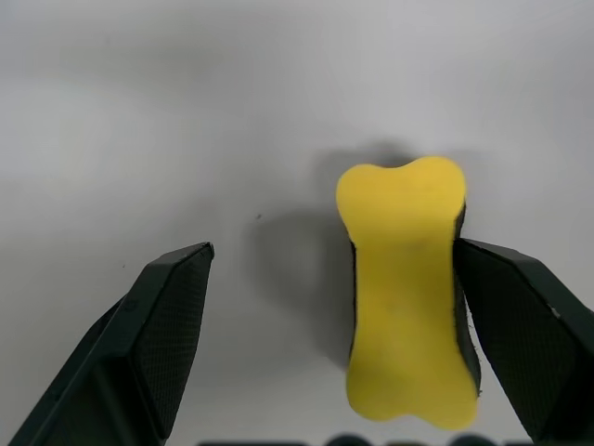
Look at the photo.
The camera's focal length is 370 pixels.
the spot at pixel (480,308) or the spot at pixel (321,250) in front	The spot at pixel (480,308)
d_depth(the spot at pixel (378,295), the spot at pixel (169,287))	27 mm
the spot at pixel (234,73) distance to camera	129 mm
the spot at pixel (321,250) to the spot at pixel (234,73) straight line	69 mm
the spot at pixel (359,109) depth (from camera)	126 mm
